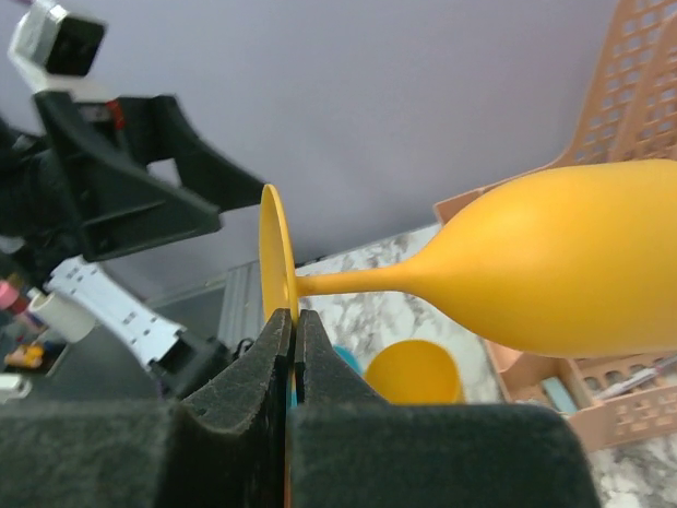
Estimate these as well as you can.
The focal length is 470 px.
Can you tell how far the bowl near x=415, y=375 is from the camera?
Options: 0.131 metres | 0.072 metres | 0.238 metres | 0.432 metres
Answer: 0.432 metres
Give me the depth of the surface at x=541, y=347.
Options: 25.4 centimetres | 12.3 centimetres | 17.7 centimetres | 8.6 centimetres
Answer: 17.7 centimetres
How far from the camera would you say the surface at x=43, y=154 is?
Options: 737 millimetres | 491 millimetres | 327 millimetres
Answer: 327 millimetres
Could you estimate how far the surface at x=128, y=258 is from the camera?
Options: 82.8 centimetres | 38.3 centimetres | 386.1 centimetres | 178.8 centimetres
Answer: 82.8 centimetres
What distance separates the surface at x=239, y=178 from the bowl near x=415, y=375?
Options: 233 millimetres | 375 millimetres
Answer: 233 millimetres
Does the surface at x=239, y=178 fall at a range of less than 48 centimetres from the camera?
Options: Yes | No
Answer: Yes
